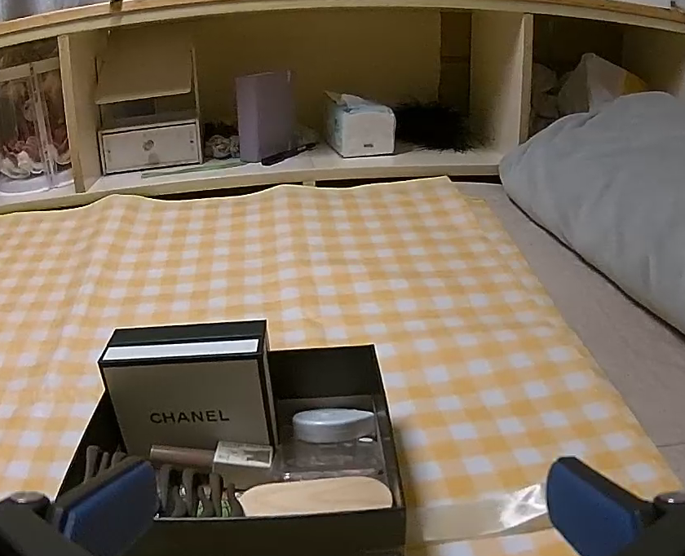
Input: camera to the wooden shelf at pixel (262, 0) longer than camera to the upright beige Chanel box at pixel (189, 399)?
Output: yes
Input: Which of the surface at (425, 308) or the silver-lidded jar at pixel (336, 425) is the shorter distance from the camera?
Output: the silver-lidded jar at pixel (336, 425)
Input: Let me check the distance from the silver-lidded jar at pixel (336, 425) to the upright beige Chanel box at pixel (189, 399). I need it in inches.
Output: 3.9 inches
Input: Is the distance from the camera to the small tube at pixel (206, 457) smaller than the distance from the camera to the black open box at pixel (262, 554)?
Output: no
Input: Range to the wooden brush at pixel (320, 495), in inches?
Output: 12.7 inches
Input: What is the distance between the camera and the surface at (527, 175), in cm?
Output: 77.4 centimeters
